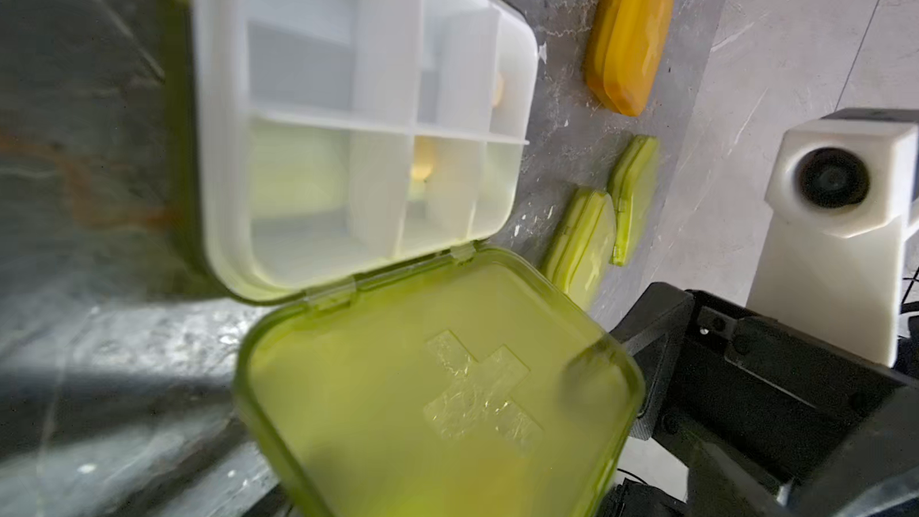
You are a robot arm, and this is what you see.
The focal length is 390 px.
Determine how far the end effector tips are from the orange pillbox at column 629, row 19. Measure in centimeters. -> approx. 18.9 centimetres
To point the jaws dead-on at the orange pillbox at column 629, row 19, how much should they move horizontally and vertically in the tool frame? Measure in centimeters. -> right 5.6 centimetres, then up 9.8 centimetres
